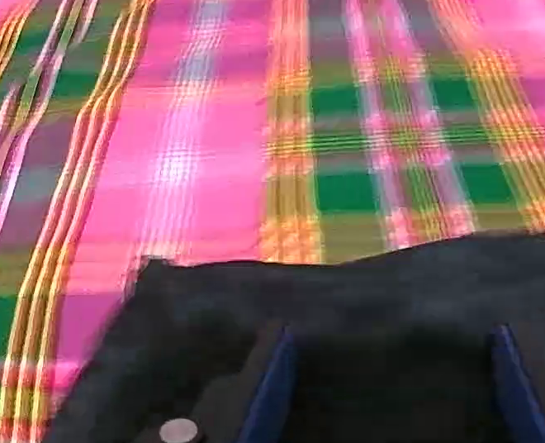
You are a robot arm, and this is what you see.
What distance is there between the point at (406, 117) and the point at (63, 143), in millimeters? About 223 mm.
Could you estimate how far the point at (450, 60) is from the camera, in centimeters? 32.4 cm or so.
